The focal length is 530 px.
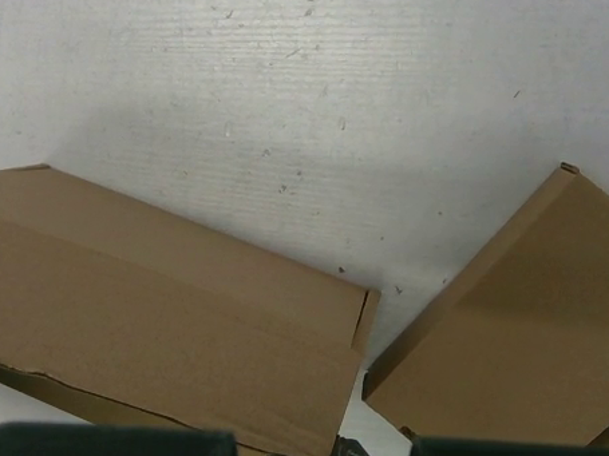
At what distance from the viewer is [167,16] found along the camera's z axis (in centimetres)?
22.0

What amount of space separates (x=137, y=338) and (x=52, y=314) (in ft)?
0.074

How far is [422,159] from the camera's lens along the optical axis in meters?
0.225

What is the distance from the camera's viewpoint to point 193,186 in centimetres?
24.9

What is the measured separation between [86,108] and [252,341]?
0.499ft

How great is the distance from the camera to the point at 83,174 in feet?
0.842

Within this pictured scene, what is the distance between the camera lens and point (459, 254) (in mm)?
238

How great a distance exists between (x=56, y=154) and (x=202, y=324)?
15.0 centimetres

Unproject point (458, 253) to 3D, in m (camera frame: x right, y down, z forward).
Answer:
(0.070, 0.011, 0.238)

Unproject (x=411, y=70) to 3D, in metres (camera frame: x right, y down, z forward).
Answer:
(0.044, -0.065, 0.211)

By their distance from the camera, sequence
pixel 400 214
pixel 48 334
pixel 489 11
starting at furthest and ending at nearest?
1. pixel 400 214
2. pixel 489 11
3. pixel 48 334

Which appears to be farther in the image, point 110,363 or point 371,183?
point 371,183

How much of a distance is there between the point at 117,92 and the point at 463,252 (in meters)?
0.173

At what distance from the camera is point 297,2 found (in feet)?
0.681

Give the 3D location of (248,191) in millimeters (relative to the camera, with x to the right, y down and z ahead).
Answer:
(-26, -17, 246)

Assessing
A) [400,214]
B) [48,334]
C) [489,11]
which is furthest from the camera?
[400,214]

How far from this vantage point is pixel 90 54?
232 mm

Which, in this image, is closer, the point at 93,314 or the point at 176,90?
the point at 93,314

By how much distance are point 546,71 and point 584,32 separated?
1.9cm

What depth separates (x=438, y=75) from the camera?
210mm

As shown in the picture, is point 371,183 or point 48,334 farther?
point 371,183

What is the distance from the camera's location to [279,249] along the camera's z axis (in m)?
0.255

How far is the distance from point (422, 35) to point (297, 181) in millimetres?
82
